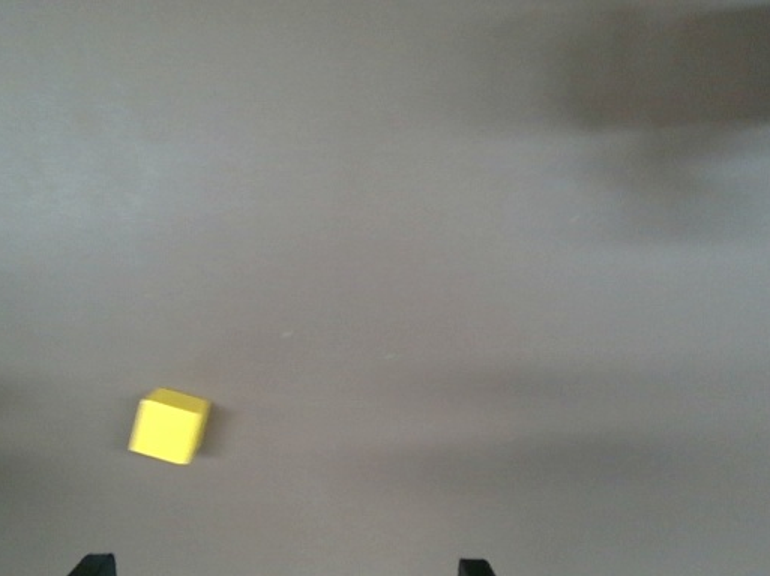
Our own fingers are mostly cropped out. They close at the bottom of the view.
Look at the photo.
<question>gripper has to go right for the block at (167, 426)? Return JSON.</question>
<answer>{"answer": false}</answer>
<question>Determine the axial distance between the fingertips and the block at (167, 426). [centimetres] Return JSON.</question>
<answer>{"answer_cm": 34.2}</answer>
